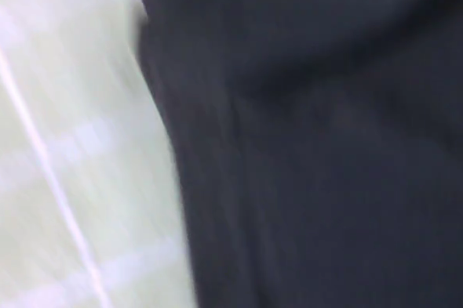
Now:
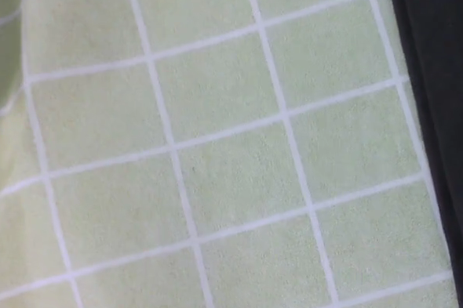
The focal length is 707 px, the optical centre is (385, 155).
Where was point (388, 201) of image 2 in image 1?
out of view
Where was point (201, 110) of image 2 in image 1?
out of view
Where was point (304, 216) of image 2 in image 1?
out of view
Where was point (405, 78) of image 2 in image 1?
out of view
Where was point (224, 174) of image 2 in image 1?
out of view
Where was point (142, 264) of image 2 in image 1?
out of view
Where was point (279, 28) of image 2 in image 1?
out of view
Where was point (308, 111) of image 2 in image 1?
out of view
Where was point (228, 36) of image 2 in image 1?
out of view
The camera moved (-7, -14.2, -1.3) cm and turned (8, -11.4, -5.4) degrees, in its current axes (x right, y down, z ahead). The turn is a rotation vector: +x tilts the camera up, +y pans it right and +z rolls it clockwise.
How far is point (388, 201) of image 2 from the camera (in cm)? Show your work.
In image 1: out of view, so can't triangulate
Depth by eye ≈ 27.8 cm
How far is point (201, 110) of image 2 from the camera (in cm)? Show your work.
In image 1: out of view, so can't triangulate
Depth by eye ≈ 29.2 cm
